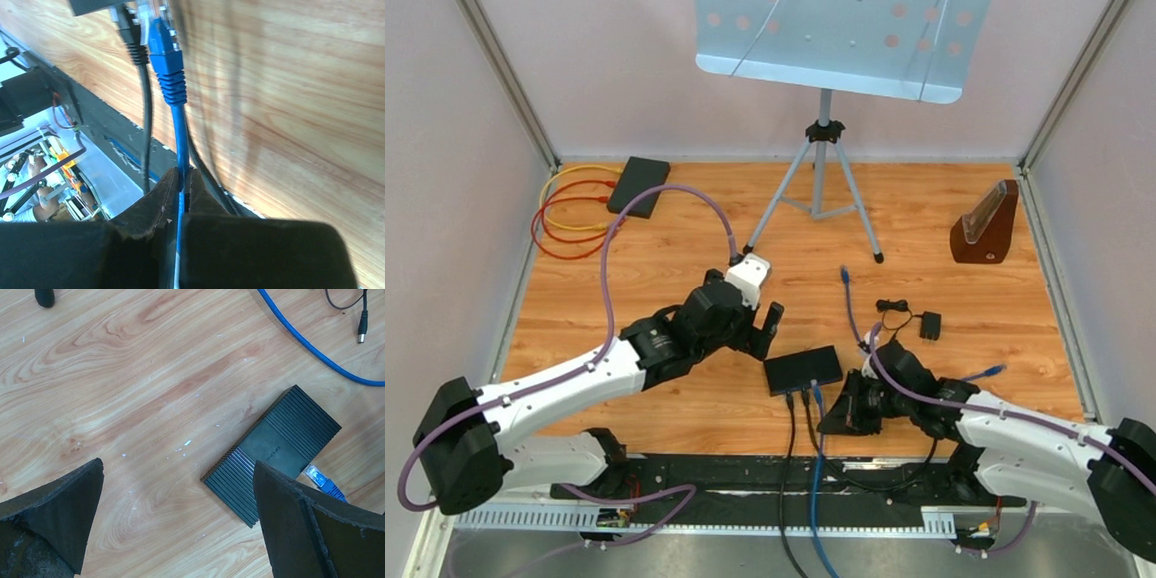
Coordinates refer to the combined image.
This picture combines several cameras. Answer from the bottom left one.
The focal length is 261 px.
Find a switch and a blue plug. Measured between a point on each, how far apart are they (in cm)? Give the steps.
Switch: pixel (281, 445), depth ≈ 26.0 cm
Blue plug: pixel (326, 483), depth ≈ 27.0 cm
Difference in the image plane ≈ 6.5 cm
Depth difference = 27.0 − 26.0 = 1.0 cm
Distance = √(difference in the image plane² + depth difference²) = √(6.5² + 1.0²) = 6.6 cm
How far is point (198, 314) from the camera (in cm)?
29.9
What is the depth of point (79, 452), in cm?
28.1
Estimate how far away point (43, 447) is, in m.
0.281
